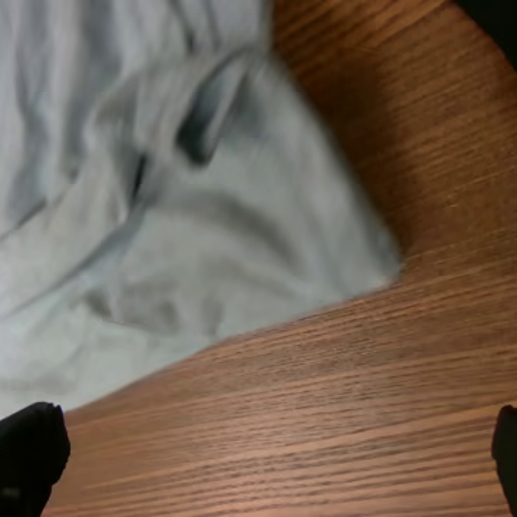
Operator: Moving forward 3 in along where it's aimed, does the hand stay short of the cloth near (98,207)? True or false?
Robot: true
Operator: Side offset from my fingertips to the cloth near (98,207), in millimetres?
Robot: left 74 mm
